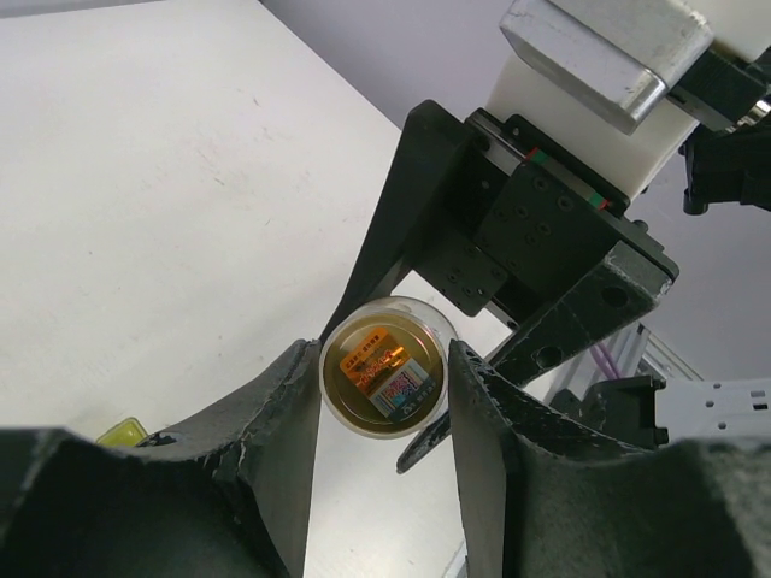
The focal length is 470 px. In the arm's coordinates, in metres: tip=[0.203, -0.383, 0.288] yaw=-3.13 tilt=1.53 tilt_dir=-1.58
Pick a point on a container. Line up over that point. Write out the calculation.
Container: at (383, 358)
Spot straight below the gripper: (386, 350)
Offset right in the image ~ -0.002 m
Offset up in the image ~ -0.005 m
Image right, in the arm's axes = (cos(yaw), sin(yaw)) = (cos(-3.13), sin(-3.13)) = (-1.000, -0.012)
Image up, in the arm's axes = (-sin(yaw), cos(yaw)) = (0.012, -1.000)
Move = offset right * image right + offset up * image up = -0.002 * (-1.000, -0.012) + (-0.005) * (0.012, -1.000) = (0.002, 0.005) m
Goal = tip + move = (0.203, -0.383) + (0.002, 0.005) = (0.205, -0.378) m
Distance to move = sqrt(0.002**2 + 0.005**2) = 0.005 m
Already lined up (within 0.02 m)? 0.005 < 0.02, so yes
